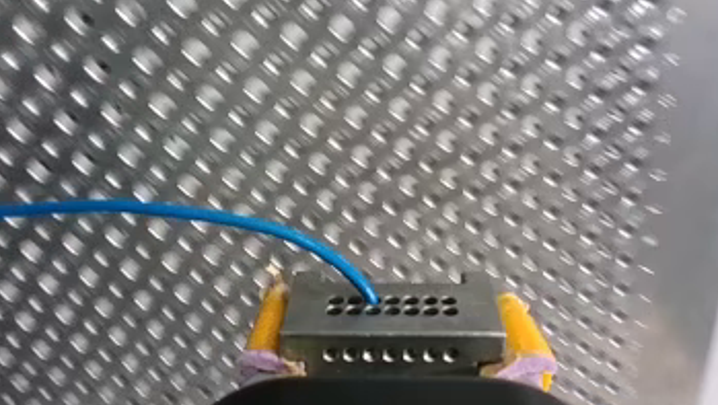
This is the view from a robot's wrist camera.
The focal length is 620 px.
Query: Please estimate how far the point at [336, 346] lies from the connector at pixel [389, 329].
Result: 1.0 centimeters
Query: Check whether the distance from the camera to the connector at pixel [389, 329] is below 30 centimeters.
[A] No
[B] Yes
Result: B
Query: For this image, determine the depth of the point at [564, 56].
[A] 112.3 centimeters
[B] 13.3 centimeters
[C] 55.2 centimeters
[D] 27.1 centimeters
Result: D
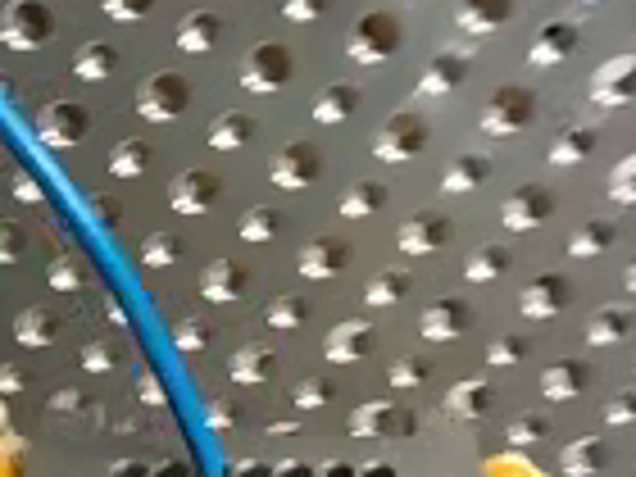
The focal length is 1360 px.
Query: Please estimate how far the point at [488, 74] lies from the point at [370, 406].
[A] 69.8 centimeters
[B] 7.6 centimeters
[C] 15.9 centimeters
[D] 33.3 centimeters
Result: B
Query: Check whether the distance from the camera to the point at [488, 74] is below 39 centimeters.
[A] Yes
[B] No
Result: A
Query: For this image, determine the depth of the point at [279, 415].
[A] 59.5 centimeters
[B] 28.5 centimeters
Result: B
